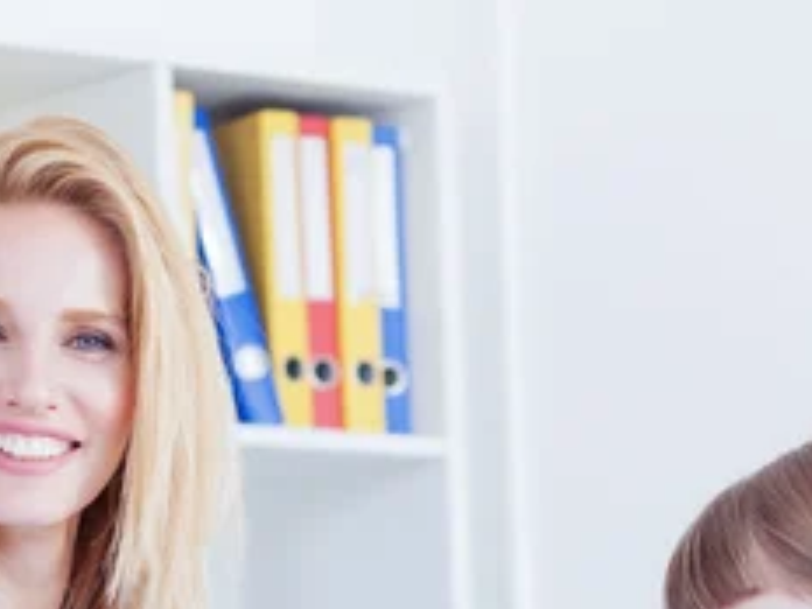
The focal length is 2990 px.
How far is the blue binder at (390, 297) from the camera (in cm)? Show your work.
Opposite edges: (387, 123), (398, 435)
Physical span ≈ 36.8 cm
Span in pixels = √((398 − 387)² + (435 − 123)²) = 312 px
Depth = focal length × physical span ÷ span in pixels = 2990 × 36.8 ÷ 312 = 352.7 cm
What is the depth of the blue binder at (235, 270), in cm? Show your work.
Opposite edges: (193, 114), (267, 424)
Physical span ≈ 36.3 cm
Span in pixels = √((267 − 193)² + (424 − 114)²) = 319 px
Depth = focal length × physical span ÷ span in pixels = 2990 × 36.3 ÷ 319 = 340.2 cm
